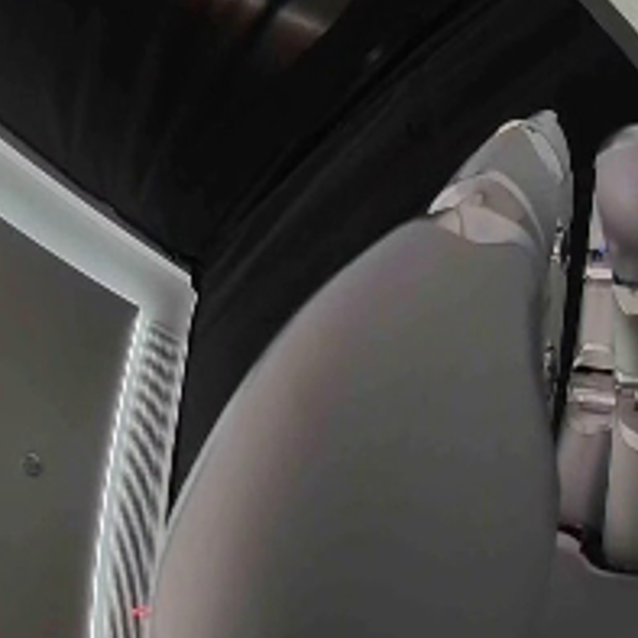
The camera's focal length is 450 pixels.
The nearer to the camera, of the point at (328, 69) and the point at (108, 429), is the point at (328, 69).
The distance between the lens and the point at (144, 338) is 1.51 meters.
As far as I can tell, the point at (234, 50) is 1.09 meters from the camera.
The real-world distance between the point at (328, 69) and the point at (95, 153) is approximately 0.80 meters.
